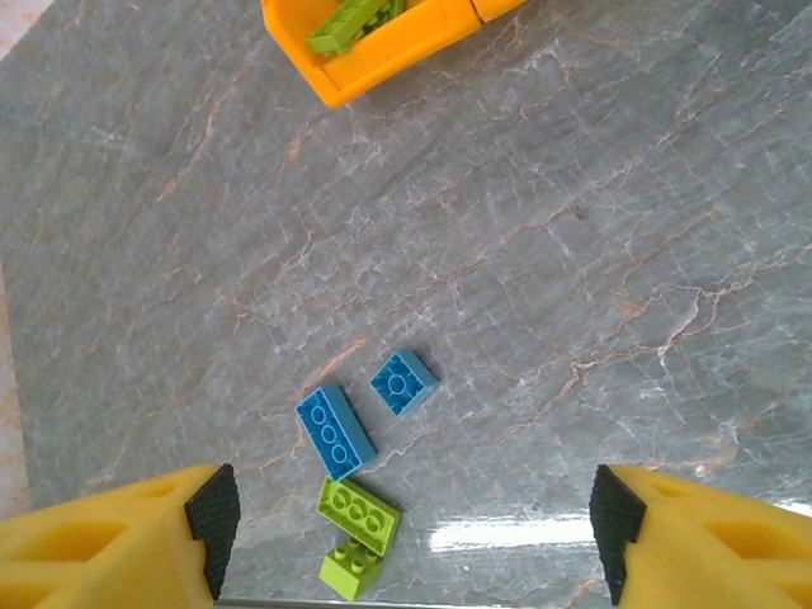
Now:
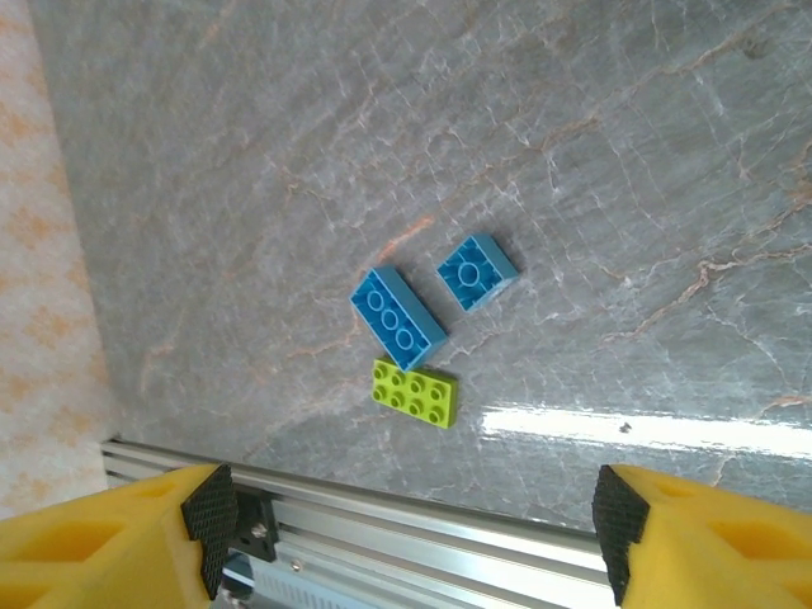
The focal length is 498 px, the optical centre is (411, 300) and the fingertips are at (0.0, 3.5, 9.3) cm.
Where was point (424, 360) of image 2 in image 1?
[361, 468]
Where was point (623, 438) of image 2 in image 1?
[535, 515]
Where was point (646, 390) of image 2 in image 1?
[547, 470]
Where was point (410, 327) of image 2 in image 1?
[344, 443]
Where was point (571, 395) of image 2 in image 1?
[490, 482]
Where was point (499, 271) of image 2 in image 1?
[421, 380]
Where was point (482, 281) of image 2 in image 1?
[408, 389]
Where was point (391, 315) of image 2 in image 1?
[330, 430]
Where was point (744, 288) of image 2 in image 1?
[604, 381]
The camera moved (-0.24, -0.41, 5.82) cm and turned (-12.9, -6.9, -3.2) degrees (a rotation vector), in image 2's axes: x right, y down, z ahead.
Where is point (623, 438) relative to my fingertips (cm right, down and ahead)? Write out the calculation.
Same point in image 1: (535, 515)
Lens distortion: small
With the camera's turn undone = (535, 515) rotated by (12.9, 6.9, 3.2) degrees = (581, 405)
Parallax in x = 581 - 623 = -42 px
Pixels from centre = 581 - 411 = 170 px
Depth = (focal length * move right - pixels from centre * move ahead) / parallax = (498 * (-0.24) - 170 * 5.82) / (-42) = (-119.52 - 989.4) / (-42) = -1108.92 / (-42) = 26.4 cm
Right of the camera: about 11.4 cm
Down from the camera: about 7.4 cm
Offset = (right, down, depth) - fingertips = (11.4, 7.4, 26.4) - (0.0, 3.5, 9.3) = (11.4, 3.9, 17.1) cm
If I closed now, would that point be between the fingertips? no
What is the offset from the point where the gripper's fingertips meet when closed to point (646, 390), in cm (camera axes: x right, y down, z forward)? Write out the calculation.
Same point in image 1: (547, 470)
Lens distortion: small
With the camera's turn undone = (547, 470) rotated by (12.9, 6.9, 3.2) degrees = (599, 365)
Parallax in x = 599 - 646 = -47 px
Pixels from centre = 599 - 411 = 188 px
Depth = (focal length * move right - pixels from centre * move ahead) / parallax = (498 * (-0.24) - 188 * 5.82) / (-47) = (-119.52 - 1094.16) / (-47) = -1213.68 / (-47) = 25.8 cm
Right of the camera: about 12.3 cm
Down from the camera: about 4.7 cm
Offset = (right, down, depth) - fingertips = (12.3, 4.7, 25.8) - (0.0, 3.5, 9.3) = (12.3, 1.2, 16.5) cm
If I closed now, would that point be between the fingertips? no
